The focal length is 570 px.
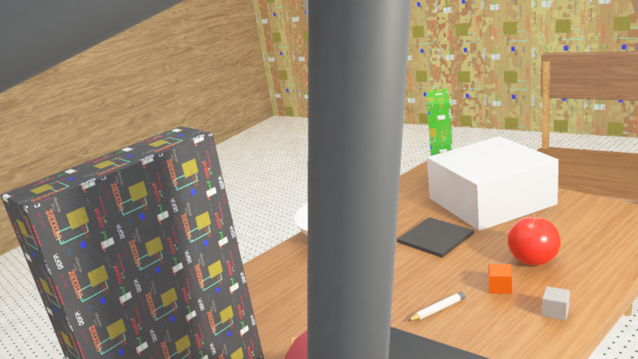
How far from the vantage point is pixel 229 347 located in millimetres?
607

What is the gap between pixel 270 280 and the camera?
34.28 inches

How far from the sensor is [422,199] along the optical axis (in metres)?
1.05

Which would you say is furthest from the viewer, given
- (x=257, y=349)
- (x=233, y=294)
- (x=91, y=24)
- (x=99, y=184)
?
(x=257, y=349)

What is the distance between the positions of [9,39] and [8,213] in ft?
0.75

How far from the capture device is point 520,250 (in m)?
0.79

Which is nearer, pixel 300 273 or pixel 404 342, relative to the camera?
pixel 404 342

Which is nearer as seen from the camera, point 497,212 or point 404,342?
point 404,342

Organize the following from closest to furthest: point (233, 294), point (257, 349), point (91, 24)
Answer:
point (91, 24) → point (233, 294) → point (257, 349)

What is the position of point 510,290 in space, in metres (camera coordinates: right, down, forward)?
(0.255, 0.147, 0.751)

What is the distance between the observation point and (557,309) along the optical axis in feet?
2.26

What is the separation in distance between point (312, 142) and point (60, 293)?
248mm

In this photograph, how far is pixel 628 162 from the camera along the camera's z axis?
6.902 feet

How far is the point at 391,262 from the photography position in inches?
16.57

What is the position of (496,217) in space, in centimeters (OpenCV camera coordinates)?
(28.9, 6.2, 92.0)

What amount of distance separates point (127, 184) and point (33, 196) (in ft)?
0.24

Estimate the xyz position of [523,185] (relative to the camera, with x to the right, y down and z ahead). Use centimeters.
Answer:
(33.2, 1.0, 91.9)

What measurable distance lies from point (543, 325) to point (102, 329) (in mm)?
504

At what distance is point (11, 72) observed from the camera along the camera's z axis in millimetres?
302

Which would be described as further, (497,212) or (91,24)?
(497,212)

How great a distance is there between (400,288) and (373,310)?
15.64 inches

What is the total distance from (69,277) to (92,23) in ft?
0.80

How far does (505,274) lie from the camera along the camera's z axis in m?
0.75
